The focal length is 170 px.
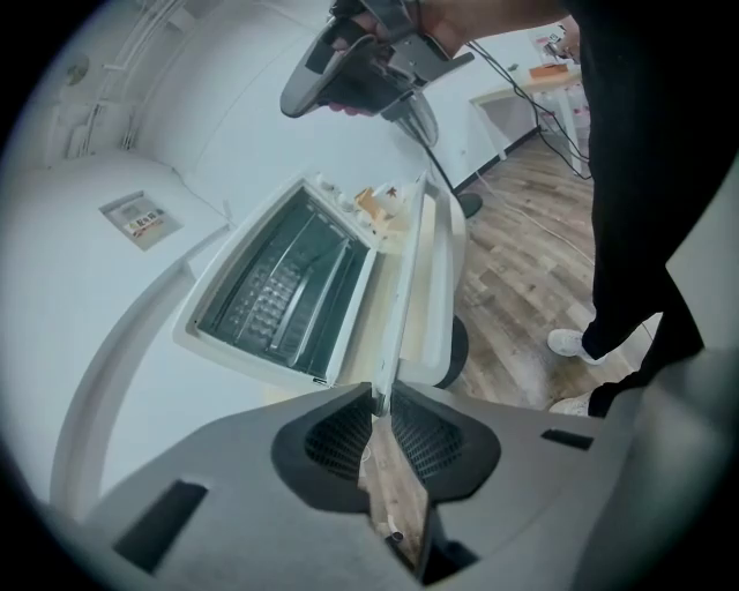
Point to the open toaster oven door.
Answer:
[402, 279]

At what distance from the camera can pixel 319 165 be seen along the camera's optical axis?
1.284 meters

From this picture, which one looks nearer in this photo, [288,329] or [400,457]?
[288,329]

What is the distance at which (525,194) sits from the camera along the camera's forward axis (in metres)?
1.050

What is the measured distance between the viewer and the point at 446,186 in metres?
1.535

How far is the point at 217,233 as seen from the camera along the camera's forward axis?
117.9 cm

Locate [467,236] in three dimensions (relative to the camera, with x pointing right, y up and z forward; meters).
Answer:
(0.173, 0.112, 0.296)

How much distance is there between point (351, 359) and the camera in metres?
0.328

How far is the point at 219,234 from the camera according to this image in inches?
47.20

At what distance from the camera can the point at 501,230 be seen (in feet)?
3.580

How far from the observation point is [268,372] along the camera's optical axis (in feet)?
0.702

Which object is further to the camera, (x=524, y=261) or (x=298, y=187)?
(x=524, y=261)

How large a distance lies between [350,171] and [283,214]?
4.670 feet

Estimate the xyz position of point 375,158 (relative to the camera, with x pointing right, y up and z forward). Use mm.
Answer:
(13, 1234, 1335)

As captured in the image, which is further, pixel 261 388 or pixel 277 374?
pixel 261 388

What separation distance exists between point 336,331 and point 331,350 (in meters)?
0.039

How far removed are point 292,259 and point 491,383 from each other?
1.000m

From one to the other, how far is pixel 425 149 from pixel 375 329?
1520 mm
